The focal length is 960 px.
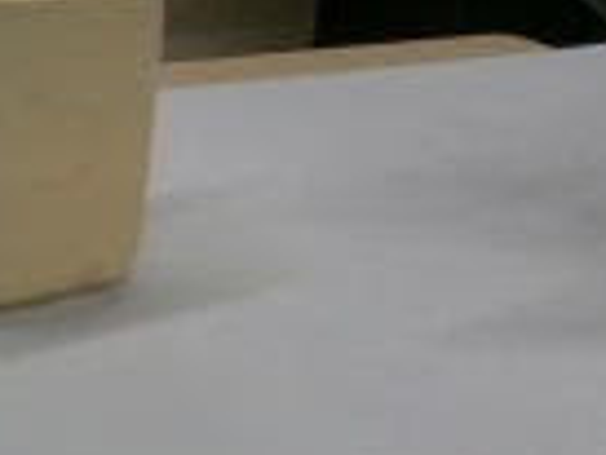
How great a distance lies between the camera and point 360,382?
1.059ft

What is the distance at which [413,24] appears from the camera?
1642 mm

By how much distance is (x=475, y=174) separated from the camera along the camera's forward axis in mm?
507

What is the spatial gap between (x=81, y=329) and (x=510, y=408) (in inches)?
5.68

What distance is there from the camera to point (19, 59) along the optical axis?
280 millimetres

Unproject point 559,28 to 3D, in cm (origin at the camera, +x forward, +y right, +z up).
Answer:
(151.9, 35.7, 28.1)

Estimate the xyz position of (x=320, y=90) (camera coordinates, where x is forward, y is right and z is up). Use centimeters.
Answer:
(59.2, 0.7, 8.0)

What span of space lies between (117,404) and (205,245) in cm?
11.4

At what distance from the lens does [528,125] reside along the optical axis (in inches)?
22.98

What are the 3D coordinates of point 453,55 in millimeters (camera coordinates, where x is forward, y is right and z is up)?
(772, 107, 127)

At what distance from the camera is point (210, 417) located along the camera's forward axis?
0.951ft

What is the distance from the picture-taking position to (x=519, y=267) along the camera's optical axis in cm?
41.9

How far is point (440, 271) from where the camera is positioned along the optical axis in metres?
0.405

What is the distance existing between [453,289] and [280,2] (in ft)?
5.505

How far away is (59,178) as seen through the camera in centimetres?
30.7
